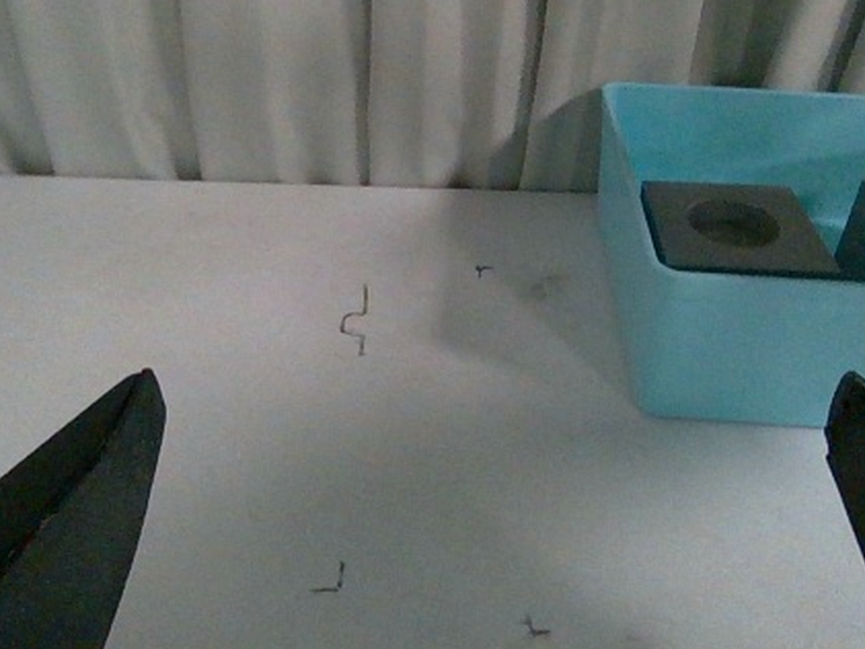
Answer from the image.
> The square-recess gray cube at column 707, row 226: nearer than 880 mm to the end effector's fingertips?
Yes
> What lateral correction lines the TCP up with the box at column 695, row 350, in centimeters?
14.0 to the right
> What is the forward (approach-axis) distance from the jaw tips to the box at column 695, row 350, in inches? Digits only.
9.7
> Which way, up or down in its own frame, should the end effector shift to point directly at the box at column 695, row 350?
down
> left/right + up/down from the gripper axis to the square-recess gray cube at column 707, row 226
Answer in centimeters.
16.7 to the right; 17.6 down
